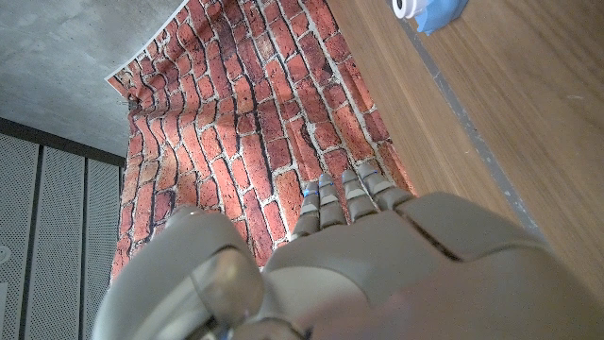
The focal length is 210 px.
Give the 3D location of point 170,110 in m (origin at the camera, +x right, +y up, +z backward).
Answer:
(-0.488, 0.228, -0.806)

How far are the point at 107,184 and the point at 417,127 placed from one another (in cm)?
171.4

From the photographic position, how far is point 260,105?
69.5cm

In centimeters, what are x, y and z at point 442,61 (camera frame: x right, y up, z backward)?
(17.7, 12.8, -25.7)

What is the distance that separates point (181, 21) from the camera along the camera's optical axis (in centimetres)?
80.4

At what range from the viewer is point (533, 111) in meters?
0.17

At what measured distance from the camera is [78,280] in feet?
3.48

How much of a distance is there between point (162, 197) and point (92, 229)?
938 mm

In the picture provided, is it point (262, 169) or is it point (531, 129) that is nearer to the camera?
point (531, 129)

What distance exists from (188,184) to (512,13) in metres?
0.74

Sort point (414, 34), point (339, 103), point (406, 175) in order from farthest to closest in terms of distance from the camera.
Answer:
point (339, 103) → point (406, 175) → point (414, 34)

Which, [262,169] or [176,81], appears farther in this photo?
[176,81]

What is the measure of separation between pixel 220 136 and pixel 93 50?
738 mm

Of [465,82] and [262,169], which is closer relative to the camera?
[465,82]

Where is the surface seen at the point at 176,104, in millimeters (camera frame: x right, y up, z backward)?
(-487, 263, -842)

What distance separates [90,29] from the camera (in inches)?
31.79

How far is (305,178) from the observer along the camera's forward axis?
1.721ft

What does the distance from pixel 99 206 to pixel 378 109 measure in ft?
5.23

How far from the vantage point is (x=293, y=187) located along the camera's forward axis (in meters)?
0.52

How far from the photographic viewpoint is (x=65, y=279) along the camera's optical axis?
1.02 metres

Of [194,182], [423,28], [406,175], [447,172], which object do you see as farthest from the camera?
[194,182]

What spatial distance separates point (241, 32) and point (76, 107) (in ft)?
3.10

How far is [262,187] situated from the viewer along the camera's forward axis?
0.55m
